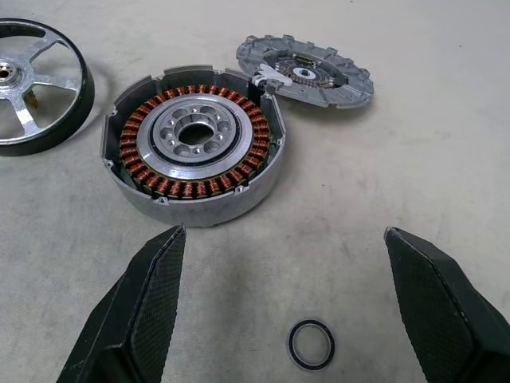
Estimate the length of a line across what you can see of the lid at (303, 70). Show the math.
Real span ~ 8.5 cm
Endpoints: (237, 50), (373, 91)
Apparent span = sqrt((373 - 237)**2 + (91 - 50)**2) = 142 px
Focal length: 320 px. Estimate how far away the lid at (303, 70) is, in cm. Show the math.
Distance from the camera = focal length * real span / apparent span = 320 * 8.5 / 142 = 19.2 cm
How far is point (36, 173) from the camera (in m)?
0.156
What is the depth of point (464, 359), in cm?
6.2
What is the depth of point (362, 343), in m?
0.119
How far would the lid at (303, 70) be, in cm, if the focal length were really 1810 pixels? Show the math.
Distance from the camera = focal length * real span / apparent span = 1810 * 8.5 / 142 = 108.3 cm
